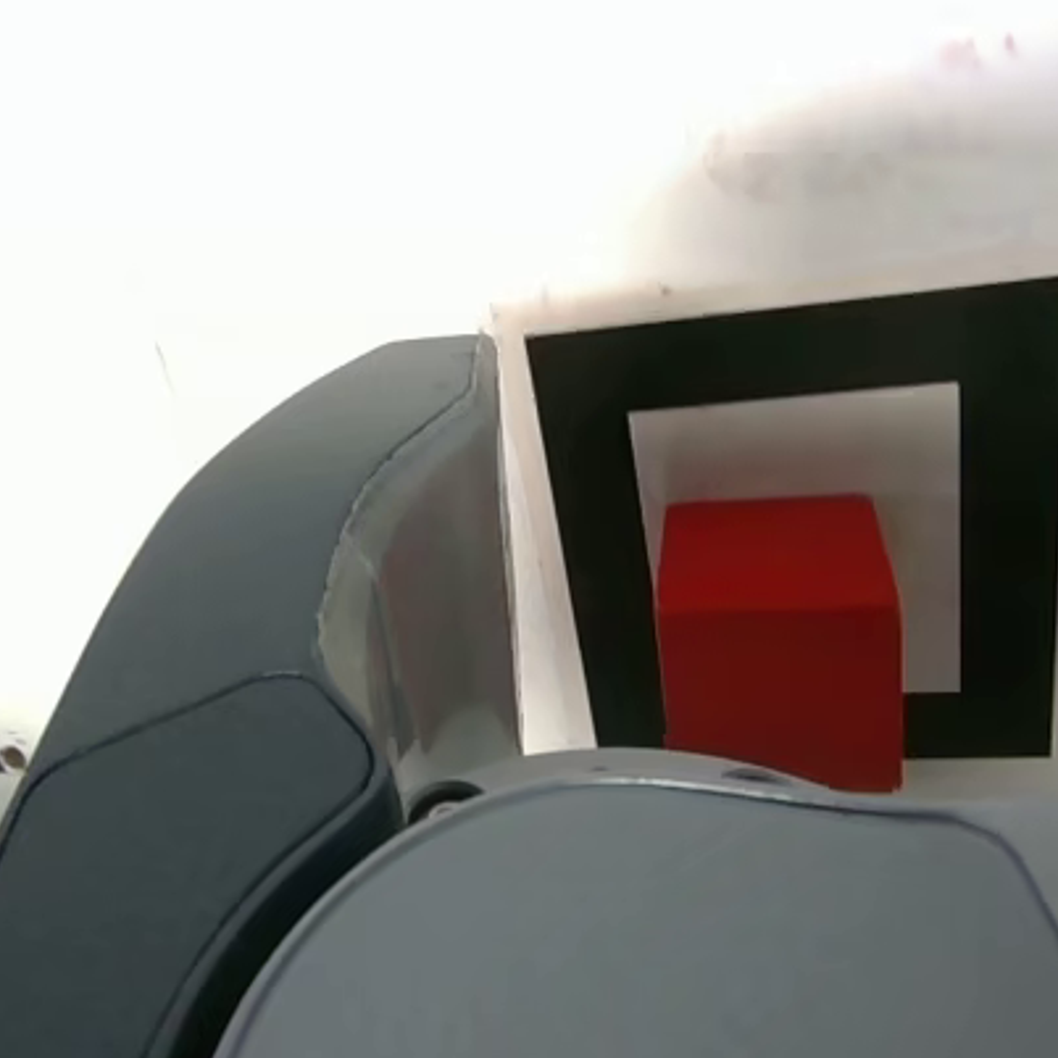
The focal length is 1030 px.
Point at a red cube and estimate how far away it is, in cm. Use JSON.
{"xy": [775, 590], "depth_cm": 17.4}
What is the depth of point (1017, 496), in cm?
19.6
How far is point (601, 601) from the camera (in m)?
0.22
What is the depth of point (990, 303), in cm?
18.2
